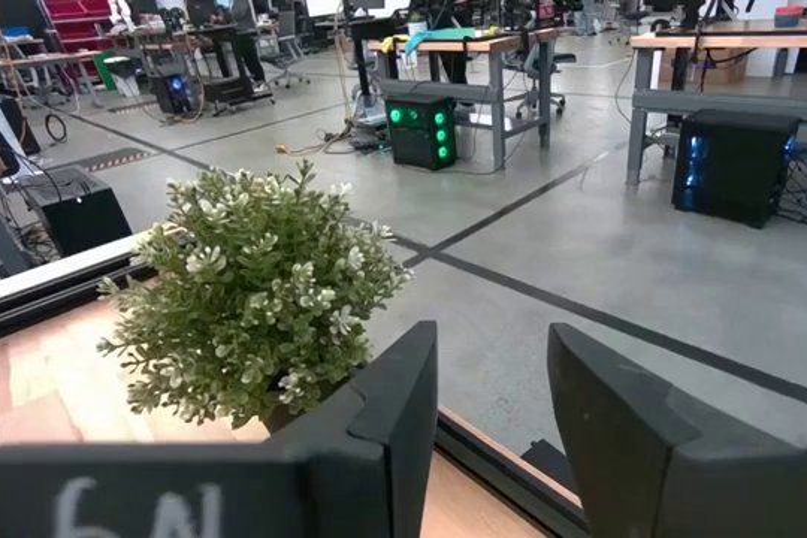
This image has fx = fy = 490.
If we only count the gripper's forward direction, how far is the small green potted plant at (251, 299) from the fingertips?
About 15.0 centimetres
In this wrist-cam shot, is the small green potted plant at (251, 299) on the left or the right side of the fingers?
Left
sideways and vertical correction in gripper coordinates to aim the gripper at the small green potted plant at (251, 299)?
Left: 12.1 centimetres, down: 5.6 centimetres
